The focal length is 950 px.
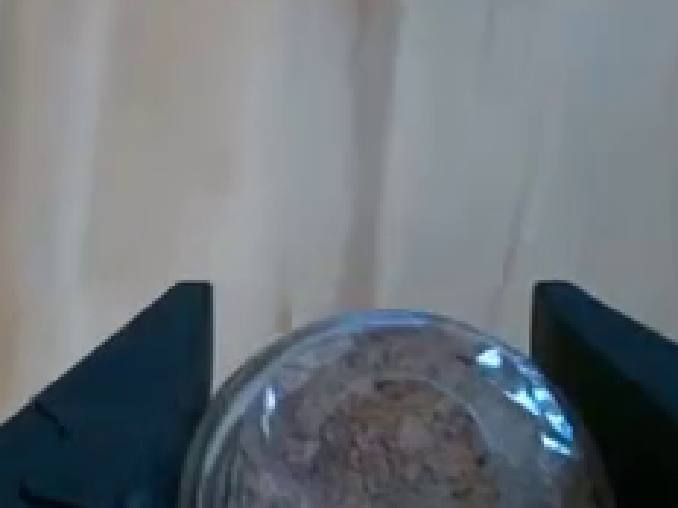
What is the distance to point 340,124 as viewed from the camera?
275 millimetres

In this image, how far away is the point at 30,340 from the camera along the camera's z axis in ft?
0.907

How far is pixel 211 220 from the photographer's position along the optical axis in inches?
10.85

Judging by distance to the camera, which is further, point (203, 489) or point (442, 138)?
point (442, 138)

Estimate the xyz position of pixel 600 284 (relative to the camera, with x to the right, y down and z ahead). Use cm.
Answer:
(7.3, 0.8, 27.1)

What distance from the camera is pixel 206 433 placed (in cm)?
7.7

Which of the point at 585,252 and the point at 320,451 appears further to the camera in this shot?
the point at 585,252

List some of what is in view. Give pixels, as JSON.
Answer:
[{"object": "small clear spice jar", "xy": [393, 489]}]

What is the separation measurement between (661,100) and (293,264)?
0.377ft

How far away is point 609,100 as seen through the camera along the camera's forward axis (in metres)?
0.272

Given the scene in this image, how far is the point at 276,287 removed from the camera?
27.4 cm

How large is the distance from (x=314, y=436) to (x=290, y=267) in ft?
0.653

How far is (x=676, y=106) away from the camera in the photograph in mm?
271

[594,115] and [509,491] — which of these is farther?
[594,115]

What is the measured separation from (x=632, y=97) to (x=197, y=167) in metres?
0.127

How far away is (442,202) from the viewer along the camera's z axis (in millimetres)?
273

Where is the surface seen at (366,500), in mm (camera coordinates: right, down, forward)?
(2, 19, 75)
